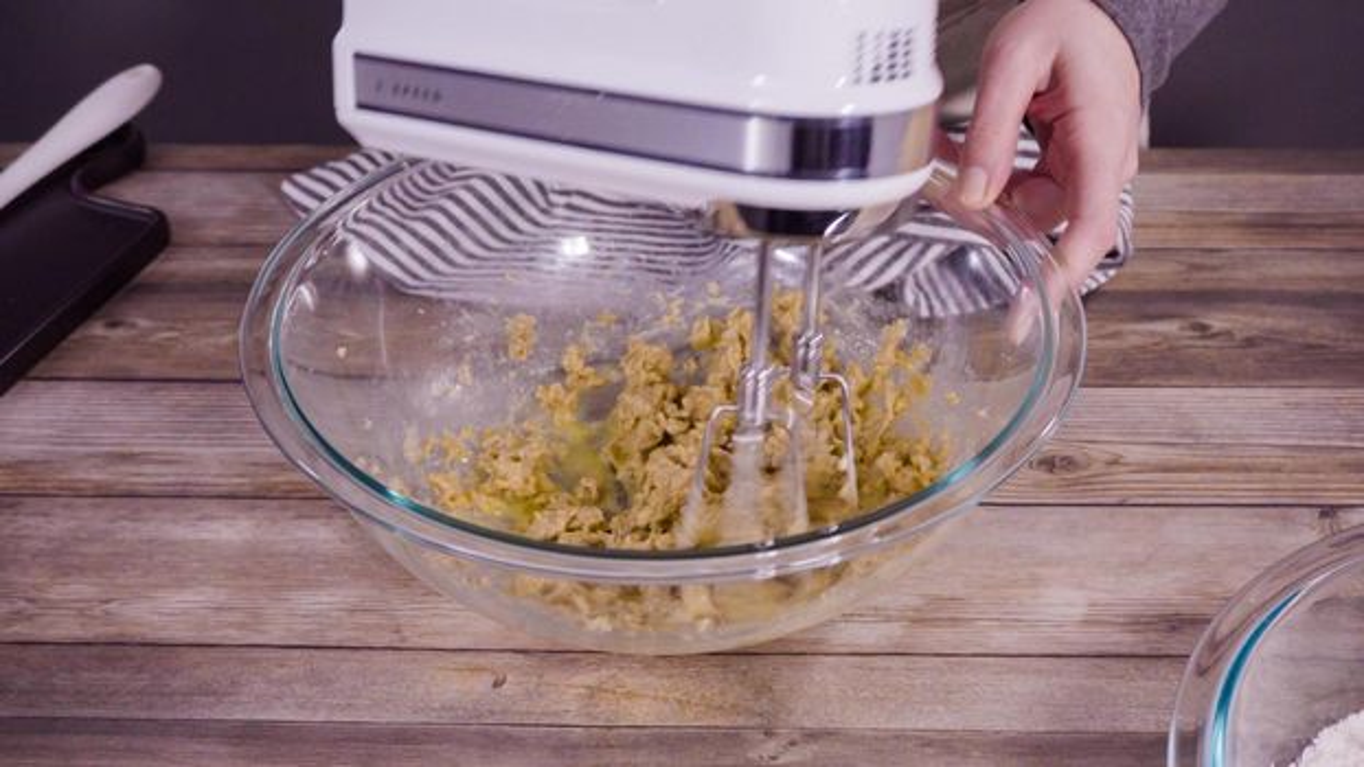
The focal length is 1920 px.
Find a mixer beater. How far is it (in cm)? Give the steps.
Pixel: (762, 413)
Edge pixels: (746, 540), (814, 242)
Size in the image = sqrt((814 - 746)**2 + (540 - 242)**2) = 306 px
Actual size ~ 10.1 cm
Depth = focal length * actual size / size in the image = 1920 * 10.1 / 306 = 63.4 cm
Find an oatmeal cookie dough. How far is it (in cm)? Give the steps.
Pixel: (667, 437)
Edge pixels: (430, 476), (926, 393)
Size in the image = sqrt((926 - 430)**2 + (476 - 393)**2) = 503 px
Actual size ~ 17.9 cm
Depth = focal length * actual size / size in the image = 1920 * 17.9 / 503 = 68.3 cm
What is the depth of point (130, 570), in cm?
68.0
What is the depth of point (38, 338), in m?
0.78
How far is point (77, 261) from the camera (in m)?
0.83
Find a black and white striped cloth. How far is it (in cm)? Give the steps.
Pixel: (632, 233)
Edge pixels: (290, 200), (1119, 266)
Size in the image = sqrt((1119 - 290)**2 + (266 - 200)**2) = 832 px
Actual size ~ 31.4 cm
Depth = focal length * actual size / size in the image = 1920 * 31.4 / 832 = 72.5 cm
